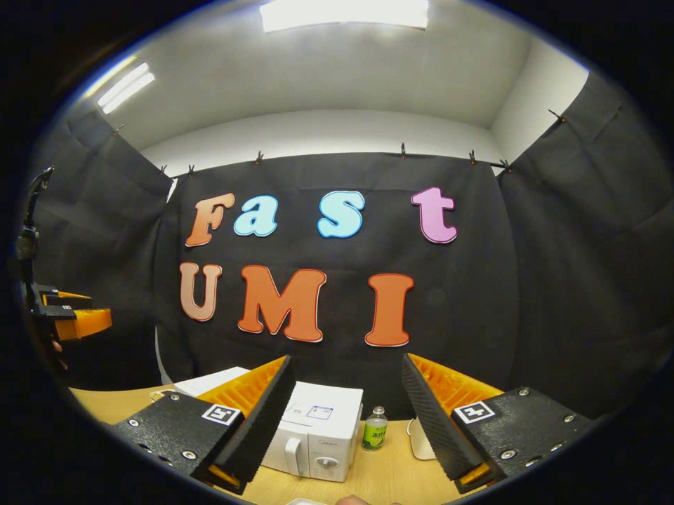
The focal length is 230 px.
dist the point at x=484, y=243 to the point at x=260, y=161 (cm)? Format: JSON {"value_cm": 114.8}
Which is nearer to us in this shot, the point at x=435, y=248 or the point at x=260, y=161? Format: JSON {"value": "point at x=435, y=248"}
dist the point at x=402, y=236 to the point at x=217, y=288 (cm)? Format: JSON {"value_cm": 78.6}
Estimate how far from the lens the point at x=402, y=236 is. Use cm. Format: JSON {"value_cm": 78.8}
